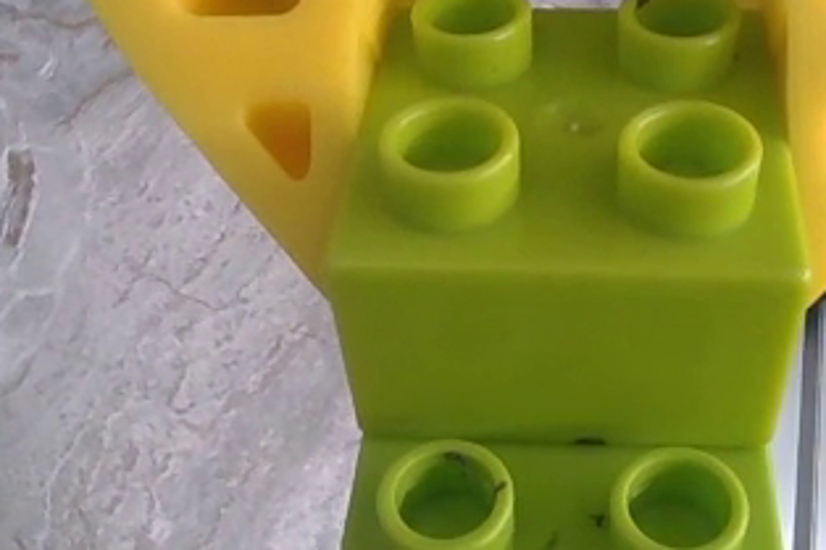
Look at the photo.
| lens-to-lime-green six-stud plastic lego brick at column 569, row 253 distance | 3 inches |
